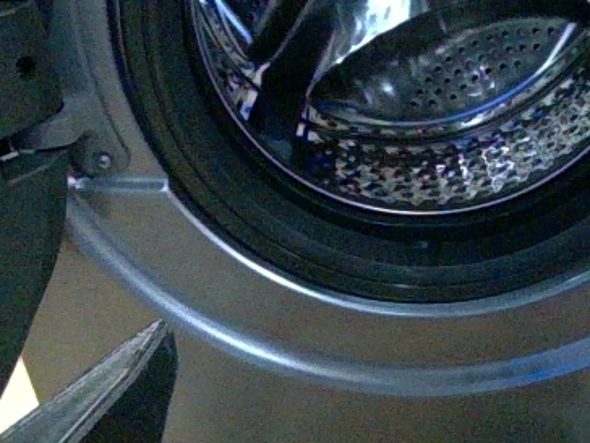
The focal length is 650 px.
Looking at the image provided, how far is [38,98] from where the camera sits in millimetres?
355

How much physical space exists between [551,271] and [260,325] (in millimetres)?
221

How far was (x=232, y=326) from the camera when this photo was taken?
49.8 cm

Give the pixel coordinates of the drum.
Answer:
[454,72]

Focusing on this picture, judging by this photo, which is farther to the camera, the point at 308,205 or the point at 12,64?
the point at 308,205

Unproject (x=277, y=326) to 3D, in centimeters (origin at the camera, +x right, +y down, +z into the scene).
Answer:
(-1.2, 8.0, 49.5)

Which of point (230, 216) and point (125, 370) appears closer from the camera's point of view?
point (125, 370)

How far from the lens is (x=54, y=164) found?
382 mm

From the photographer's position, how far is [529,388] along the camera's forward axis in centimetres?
49.8

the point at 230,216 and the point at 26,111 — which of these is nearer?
the point at 26,111

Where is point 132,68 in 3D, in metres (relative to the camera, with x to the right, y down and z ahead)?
(-0.093, -0.088, 0.389)

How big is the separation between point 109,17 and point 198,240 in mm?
156

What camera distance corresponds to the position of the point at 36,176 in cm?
36.8

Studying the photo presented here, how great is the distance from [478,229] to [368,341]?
4.82 inches

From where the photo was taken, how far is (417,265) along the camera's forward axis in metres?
0.482

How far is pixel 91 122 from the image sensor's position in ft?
1.324

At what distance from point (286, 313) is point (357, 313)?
0.053 metres

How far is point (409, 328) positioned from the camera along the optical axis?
483mm
